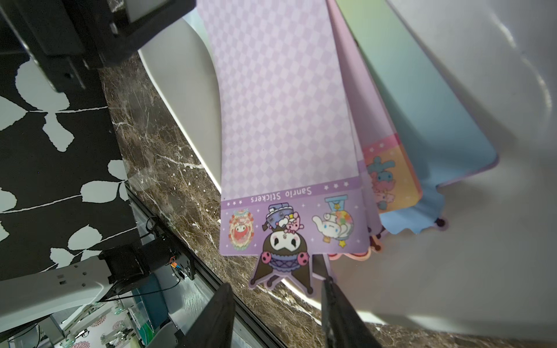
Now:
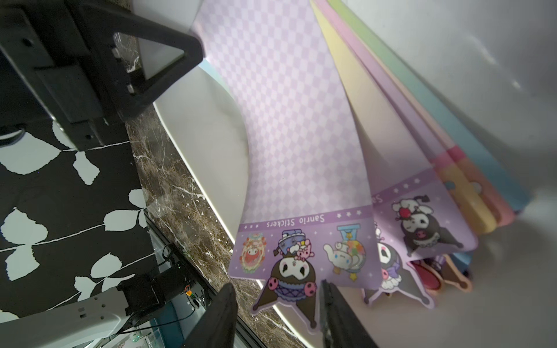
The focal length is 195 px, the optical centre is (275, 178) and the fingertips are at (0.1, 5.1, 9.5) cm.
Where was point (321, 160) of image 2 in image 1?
[307, 131]
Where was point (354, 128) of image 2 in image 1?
[344, 99]
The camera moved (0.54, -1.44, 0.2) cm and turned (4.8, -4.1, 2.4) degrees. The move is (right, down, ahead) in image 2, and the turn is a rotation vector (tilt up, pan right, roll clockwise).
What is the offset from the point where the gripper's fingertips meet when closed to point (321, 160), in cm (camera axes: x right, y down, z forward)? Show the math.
Same point in image 1: (307, 131)
Lens distortion: small, but non-square pixels can throw off triangulation
Depth ≈ 13.7 cm
Right of the camera = (x - centre x) * depth / focal length = (321 - 275) * 13.7 / 195 = 3.2 cm
Down from the camera = (y - centre y) * depth / focal length = (160 - 178) * 13.7 / 195 = -1.3 cm
Offset = (right, down, depth) - fingertips = (3.2, -1.3, 13.7) - (0.1, 5.1, 9.5) = (3.1, -6.4, 4.2) cm
Between the fingers? no
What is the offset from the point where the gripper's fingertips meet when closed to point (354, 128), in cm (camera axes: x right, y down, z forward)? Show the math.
Same point in image 1: (344, 99)
Lens distortion: small, but non-square pixels can throw off triangulation
Depth ≈ 12.3 cm
Right of the camera ≈ 4.9 cm
Down from the camera ≈ -2.9 cm
Offset = (right, down, depth) - fingertips = (4.9, -2.9, 12.3) - (0.1, 5.1, 9.5) = (4.8, -8.0, 2.8) cm
Between the fingers? no
